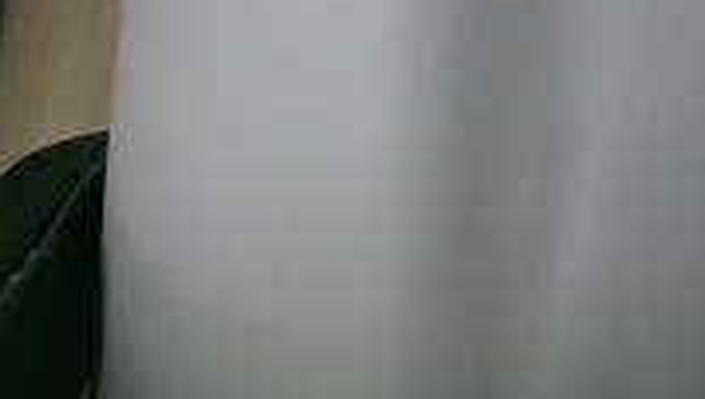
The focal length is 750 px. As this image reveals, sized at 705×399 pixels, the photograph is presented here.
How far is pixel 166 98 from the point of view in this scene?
0.059 m

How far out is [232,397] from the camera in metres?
0.056

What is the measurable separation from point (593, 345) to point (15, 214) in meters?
0.054

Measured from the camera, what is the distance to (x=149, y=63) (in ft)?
0.200

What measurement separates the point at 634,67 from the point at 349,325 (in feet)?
0.084

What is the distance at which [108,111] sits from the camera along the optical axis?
0.169 meters

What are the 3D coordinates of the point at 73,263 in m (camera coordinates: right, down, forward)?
(-0.028, 0.006, 0.076)

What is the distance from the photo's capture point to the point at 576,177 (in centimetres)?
5.0

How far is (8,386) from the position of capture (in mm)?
66

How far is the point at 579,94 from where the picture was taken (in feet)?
0.159

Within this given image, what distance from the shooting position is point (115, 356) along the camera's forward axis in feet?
0.226

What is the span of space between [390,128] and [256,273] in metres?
0.014

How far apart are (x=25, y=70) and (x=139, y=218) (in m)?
0.130

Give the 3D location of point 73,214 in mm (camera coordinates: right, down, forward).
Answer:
(-28, 1, 76)

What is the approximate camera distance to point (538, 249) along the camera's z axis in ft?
0.164

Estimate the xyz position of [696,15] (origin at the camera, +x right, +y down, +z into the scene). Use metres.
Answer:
(0.023, -0.012, 0.050)

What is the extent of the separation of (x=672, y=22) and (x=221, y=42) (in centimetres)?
3.1
